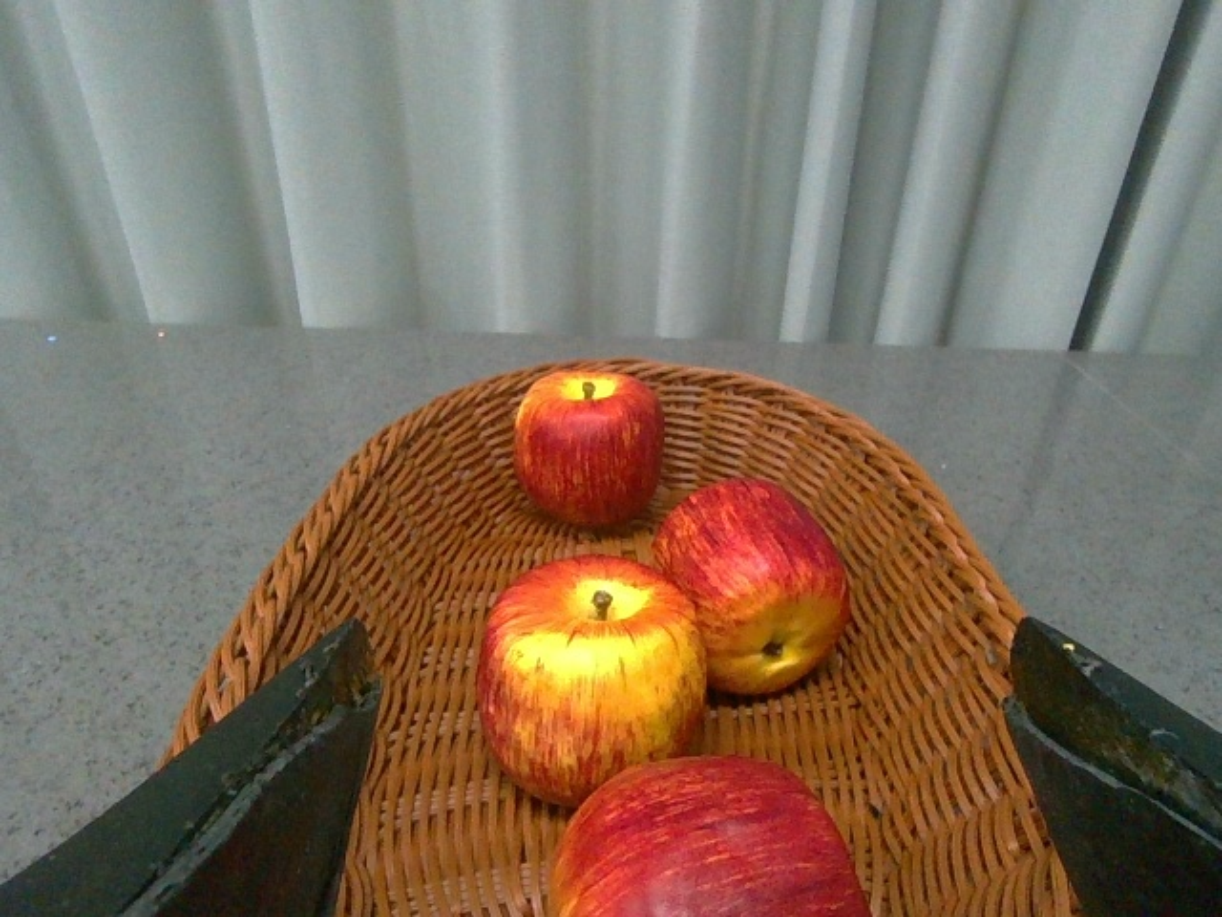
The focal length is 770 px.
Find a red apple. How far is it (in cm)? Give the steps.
Pixel: (715, 835)
Edges: (562, 836), (841, 836)
Size in pixels = 841 - 562 = 279 px
Physical size ~ 6.2 cm
Depth = focal length * physical size / size in pixels = 770 * 6.2 / 279 = 17.1 cm
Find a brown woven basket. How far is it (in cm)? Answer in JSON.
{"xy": [422, 526], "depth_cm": 33.2}
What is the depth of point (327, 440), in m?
0.465
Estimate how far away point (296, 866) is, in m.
0.079
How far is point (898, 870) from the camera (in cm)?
21.6
